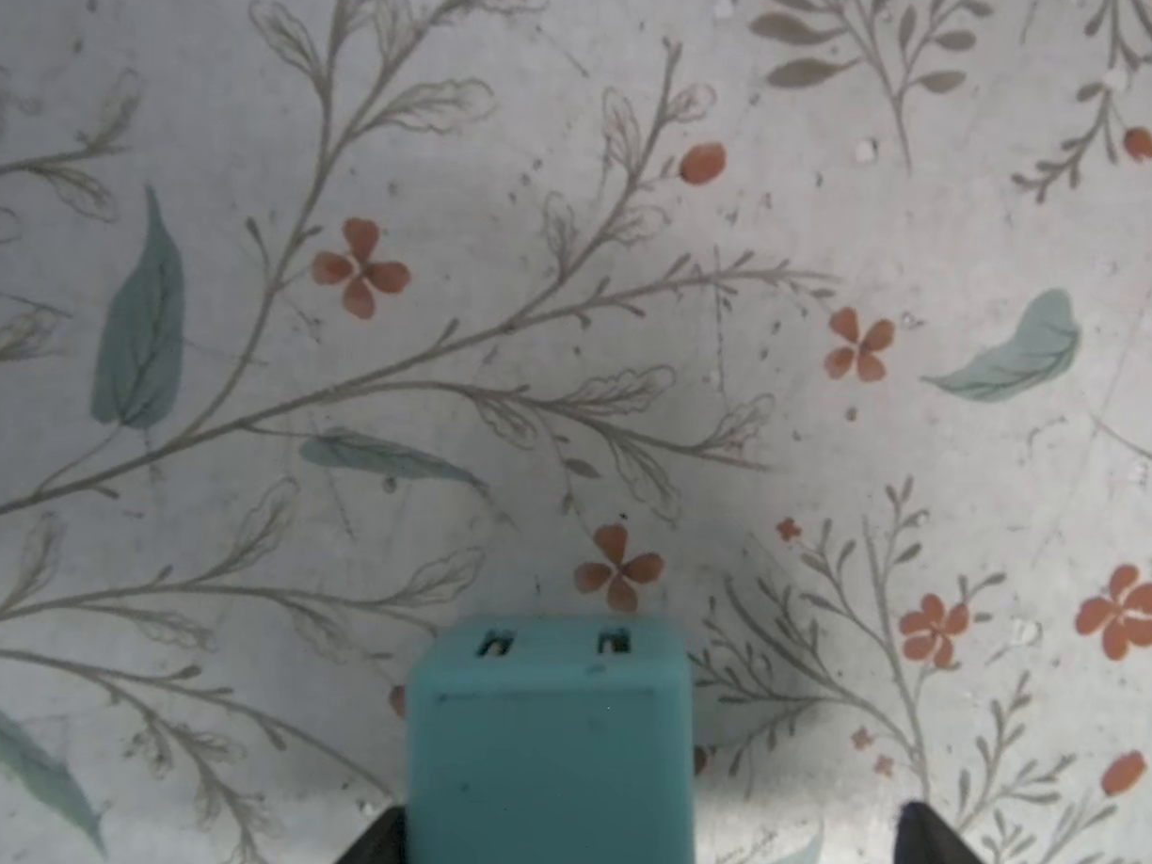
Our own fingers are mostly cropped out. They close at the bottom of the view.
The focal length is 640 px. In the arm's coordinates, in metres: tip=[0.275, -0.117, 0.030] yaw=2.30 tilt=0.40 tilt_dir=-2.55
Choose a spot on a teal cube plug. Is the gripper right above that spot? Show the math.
Teal cube plug: pixel (549, 796)
Spot straight below the gripper: (649, 847)
Offset right in the picture ≈ -0.013 m
Offset up in the picture ≈ 0.012 m
Picture right, in the arm's axes = (cos(yaw), sin(yaw)) = (cos(2.30), sin(2.30)) = (-0.666, 0.746)
Picture up, in the arm's axes = (-sin(yaw), cos(yaw)) = (-0.746, -0.666)
Move = offset right * picture right + offset up * picture up = -0.013 * (-0.666, 0.746) + 0.012 * (-0.746, -0.666) = (0.000, -0.018) m
Target = tip + move = (0.275, -0.117) + (0.000, -0.018) = (0.275, -0.135) m
Distance to move = sqrt(0.000^2 + (-0.018)^2) = 0.018 m
Lined up (within 0.02 m)? 0.018 < 0.02, so yes
